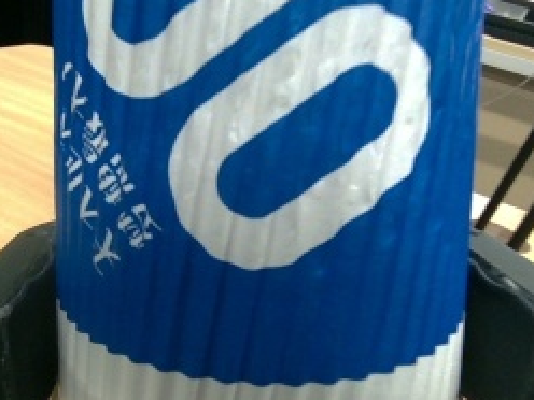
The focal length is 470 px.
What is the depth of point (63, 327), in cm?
7.2
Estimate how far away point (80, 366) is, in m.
0.069
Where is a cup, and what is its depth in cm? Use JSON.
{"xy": [268, 84], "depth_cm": 5.2}
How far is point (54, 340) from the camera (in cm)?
8.0
